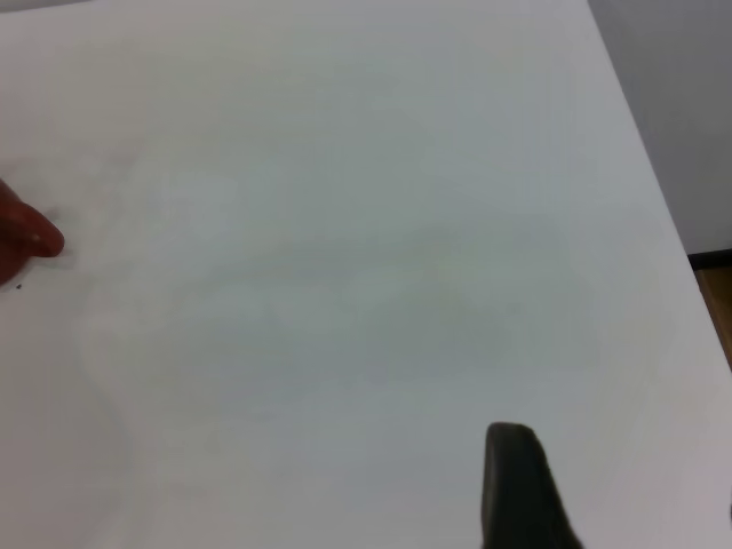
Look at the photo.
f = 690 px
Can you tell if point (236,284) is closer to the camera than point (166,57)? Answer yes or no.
Yes
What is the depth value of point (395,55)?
Approx. 591 mm
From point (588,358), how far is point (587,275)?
Approx. 63 mm
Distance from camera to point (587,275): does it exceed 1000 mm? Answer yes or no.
No
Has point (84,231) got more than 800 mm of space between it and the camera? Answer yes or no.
No
